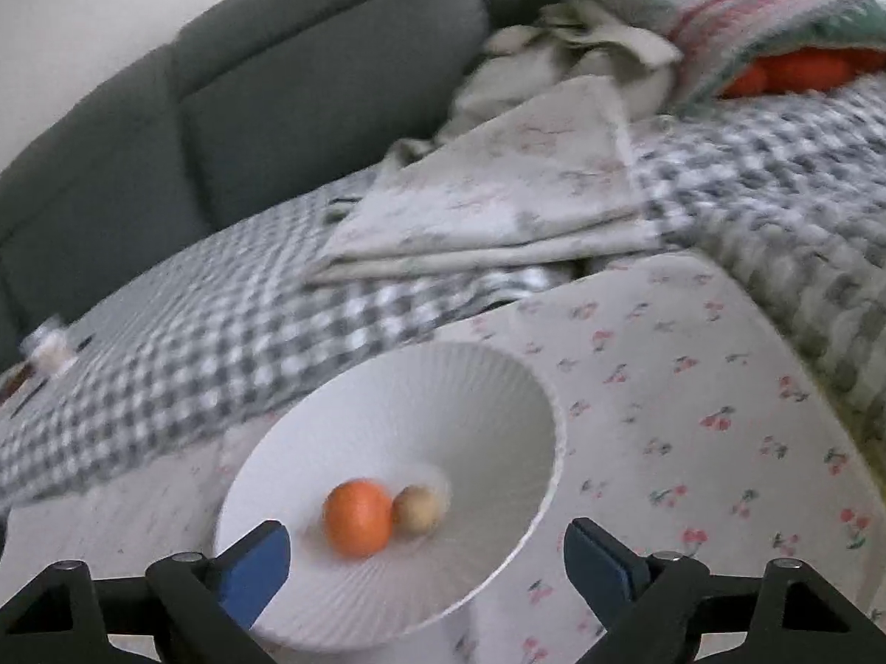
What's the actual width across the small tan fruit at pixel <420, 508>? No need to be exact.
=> 0.03 metres.
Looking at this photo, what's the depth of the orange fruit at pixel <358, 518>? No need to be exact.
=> 0.29 metres.
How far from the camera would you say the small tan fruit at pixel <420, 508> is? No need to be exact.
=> 0.30 metres.
